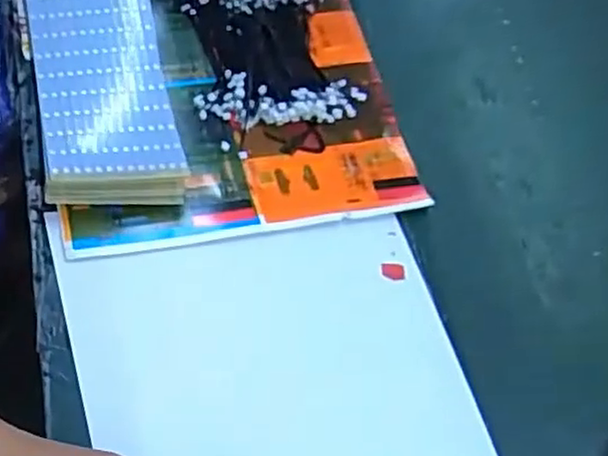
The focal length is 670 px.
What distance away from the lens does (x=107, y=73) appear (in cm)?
69.3

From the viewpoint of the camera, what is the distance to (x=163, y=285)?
62.7cm

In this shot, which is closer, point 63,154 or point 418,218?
point 63,154

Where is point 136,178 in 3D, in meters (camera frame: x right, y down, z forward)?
(-0.157, -0.046, 0.614)

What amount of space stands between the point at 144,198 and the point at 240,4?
27.5cm

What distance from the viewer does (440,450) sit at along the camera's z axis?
24.36 inches

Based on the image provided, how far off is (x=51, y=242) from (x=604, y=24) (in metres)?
0.73

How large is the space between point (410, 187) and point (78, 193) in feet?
1.08

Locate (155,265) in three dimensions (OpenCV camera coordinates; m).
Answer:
(-0.142, 0.036, 0.626)

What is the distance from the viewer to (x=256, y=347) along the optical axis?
0.64m

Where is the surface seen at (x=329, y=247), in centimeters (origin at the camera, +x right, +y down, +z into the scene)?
(2.0, 2.1, 66.9)

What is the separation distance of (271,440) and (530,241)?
0.32m

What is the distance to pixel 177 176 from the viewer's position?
0.64 metres

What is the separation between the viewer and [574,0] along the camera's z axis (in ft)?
3.24

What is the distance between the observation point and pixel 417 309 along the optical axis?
2.149 feet

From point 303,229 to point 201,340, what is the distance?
0.479 feet

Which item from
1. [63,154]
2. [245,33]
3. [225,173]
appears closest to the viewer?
[63,154]

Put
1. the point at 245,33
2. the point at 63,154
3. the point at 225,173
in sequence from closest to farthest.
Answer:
the point at 63,154 < the point at 225,173 < the point at 245,33

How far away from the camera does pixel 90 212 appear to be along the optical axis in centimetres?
61.4

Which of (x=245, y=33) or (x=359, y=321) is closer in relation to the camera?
(x=359, y=321)

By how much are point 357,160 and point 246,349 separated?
0.23m

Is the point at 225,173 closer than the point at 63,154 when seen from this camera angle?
No

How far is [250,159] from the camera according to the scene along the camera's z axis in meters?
0.70
